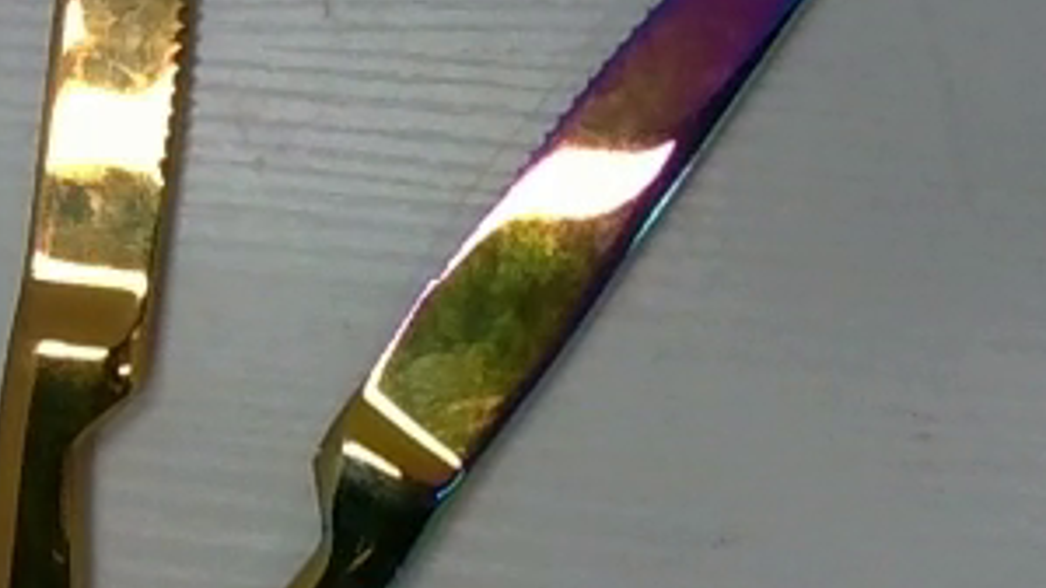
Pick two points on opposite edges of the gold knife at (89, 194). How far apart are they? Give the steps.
Real size: about 1.8 cm
Edge pixels: (37, 187), (166, 205)
Size in the image = sqrt((166 - 37)^2 + (205 - 187)^2) = 130 px
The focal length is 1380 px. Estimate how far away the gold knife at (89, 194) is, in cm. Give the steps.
Depth = focal length * real size / size in the image = 1380 * 1.8 / 130 = 19.1 cm
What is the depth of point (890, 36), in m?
0.181
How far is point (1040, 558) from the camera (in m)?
0.182
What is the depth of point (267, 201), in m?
0.189
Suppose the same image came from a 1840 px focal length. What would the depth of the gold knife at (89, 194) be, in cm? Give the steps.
Depth = focal length * real size / size in the image = 1840 * 1.8 / 130 = 25.5 cm
